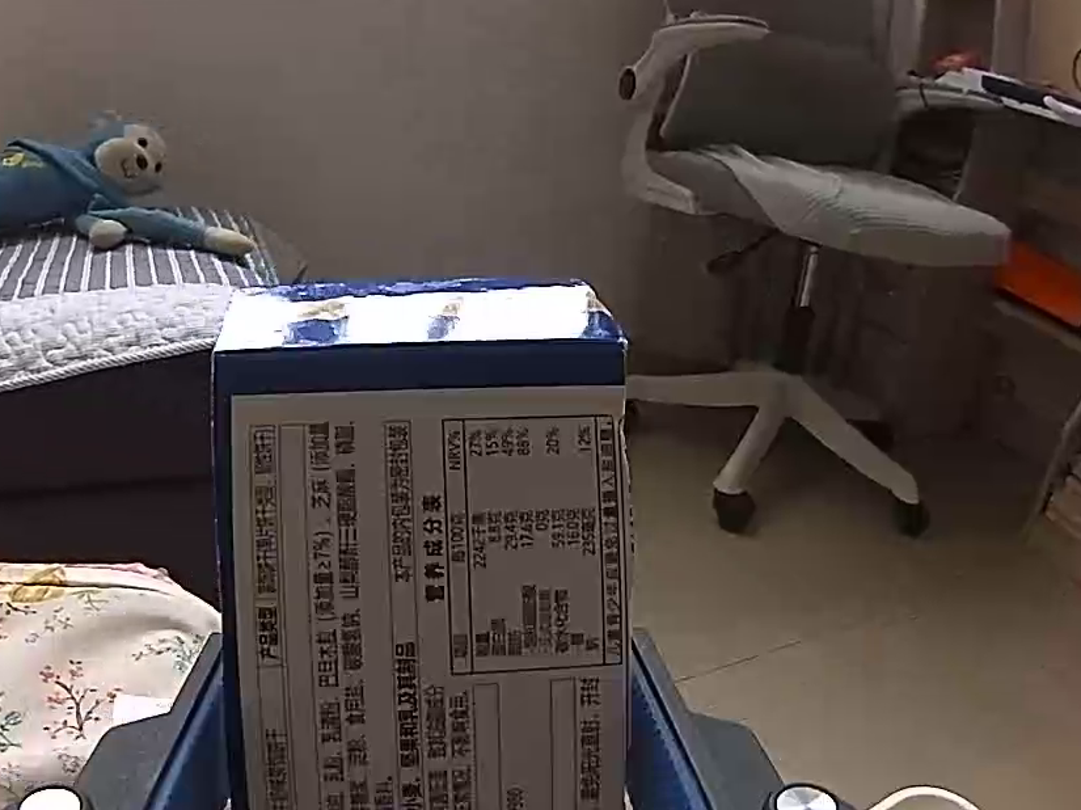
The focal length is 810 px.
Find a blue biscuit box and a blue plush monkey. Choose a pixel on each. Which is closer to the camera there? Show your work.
Blue biscuit box: at (426, 528), depth ≈ 10.4 cm
Blue plush monkey: at (91, 186), depth ≈ 84.1 cm
Depths: 10.4 < 84.1
Closer to the camera: blue biscuit box
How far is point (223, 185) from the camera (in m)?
1.163
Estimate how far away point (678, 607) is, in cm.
94.5
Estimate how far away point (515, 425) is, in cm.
10.5
